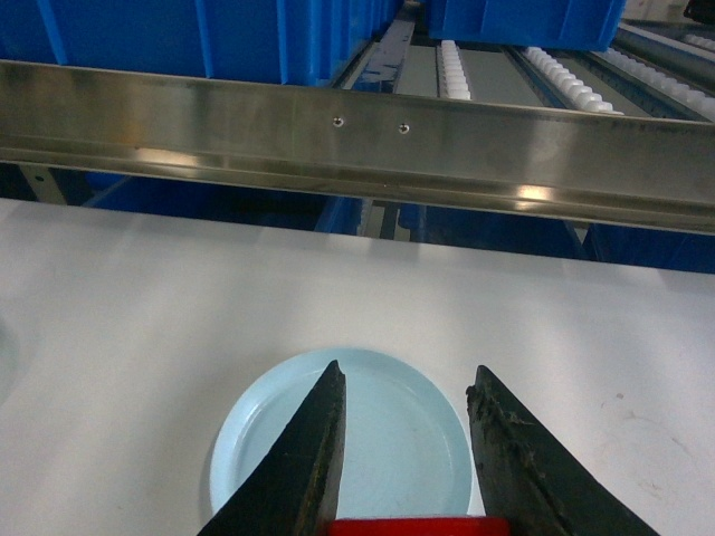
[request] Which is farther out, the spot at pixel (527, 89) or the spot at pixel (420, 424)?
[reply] the spot at pixel (527, 89)
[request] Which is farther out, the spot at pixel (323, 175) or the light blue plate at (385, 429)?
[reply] the spot at pixel (323, 175)
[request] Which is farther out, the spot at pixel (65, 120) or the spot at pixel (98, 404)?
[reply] the spot at pixel (65, 120)
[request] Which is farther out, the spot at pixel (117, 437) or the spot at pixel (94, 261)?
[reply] the spot at pixel (94, 261)
